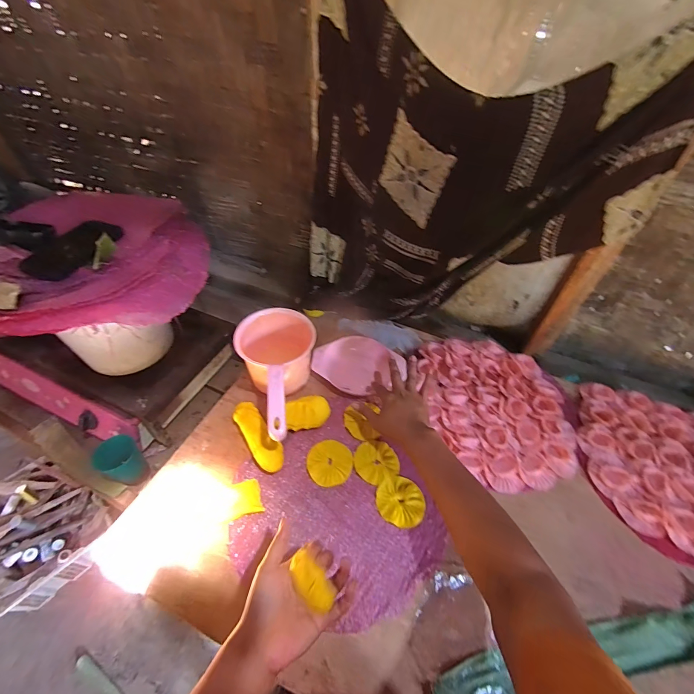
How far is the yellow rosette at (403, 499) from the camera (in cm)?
54.8
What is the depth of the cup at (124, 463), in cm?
70.8
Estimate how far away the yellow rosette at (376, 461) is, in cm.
58.5
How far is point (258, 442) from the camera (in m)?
0.564
